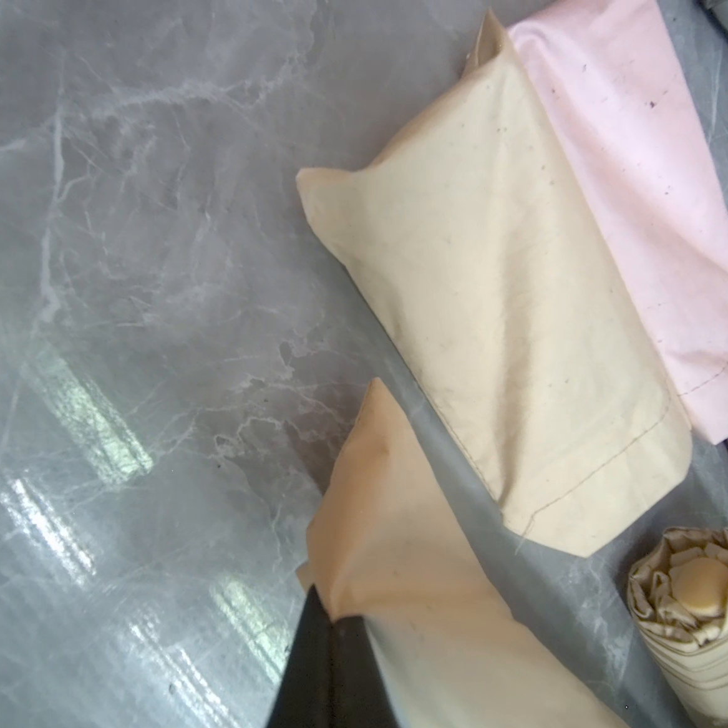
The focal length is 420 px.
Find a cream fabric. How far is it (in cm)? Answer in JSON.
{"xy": [460, 232], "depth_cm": 12.9}
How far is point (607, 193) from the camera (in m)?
0.161
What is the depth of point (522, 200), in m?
0.127
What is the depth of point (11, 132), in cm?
12.6
